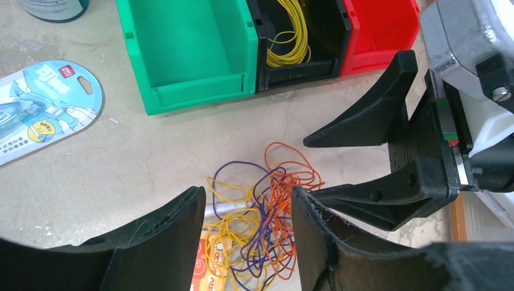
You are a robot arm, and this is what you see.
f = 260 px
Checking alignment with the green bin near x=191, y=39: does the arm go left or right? Left.
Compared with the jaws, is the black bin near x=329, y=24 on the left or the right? Right.
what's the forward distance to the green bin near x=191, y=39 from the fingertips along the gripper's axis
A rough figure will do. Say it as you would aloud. Twenty-three centimetres.
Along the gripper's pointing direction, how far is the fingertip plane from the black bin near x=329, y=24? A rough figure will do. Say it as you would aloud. Twenty-five centimetres.
